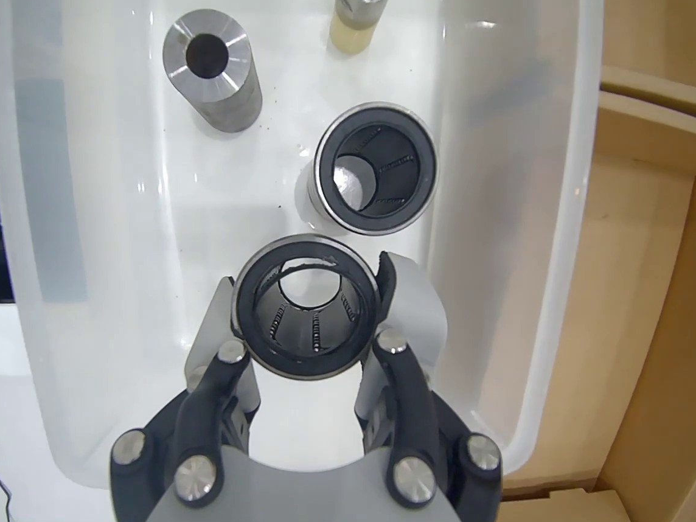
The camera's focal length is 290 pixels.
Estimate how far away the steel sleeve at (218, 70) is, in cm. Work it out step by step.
Physical span ≈ 3.6 cm
Edges: (172, 82), (253, 62)
Span in pixels = √((253 − 172)² + (82 − 62)²) = 83 px
Distance = focal length × physical span / span in pixels = 290 × 3.6 / 83 = 12.6 cm
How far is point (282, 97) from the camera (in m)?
0.172
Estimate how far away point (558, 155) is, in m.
0.098
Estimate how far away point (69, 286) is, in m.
0.118
